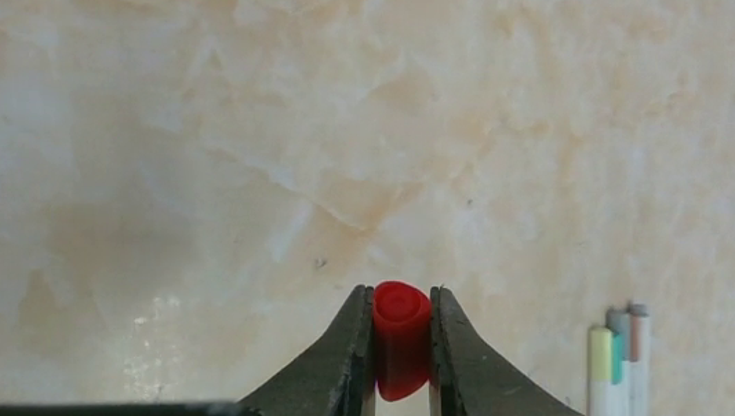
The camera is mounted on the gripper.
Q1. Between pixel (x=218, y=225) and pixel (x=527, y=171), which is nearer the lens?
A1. pixel (x=218, y=225)

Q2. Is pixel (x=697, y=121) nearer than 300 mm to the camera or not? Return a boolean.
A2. False

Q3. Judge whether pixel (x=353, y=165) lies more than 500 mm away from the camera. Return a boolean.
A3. False

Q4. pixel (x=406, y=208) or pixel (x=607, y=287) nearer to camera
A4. pixel (x=406, y=208)

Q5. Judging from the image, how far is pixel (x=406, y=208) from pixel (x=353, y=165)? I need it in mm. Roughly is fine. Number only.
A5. 33

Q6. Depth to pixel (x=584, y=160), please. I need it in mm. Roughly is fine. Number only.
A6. 341

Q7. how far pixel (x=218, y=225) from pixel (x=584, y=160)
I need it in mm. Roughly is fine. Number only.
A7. 231

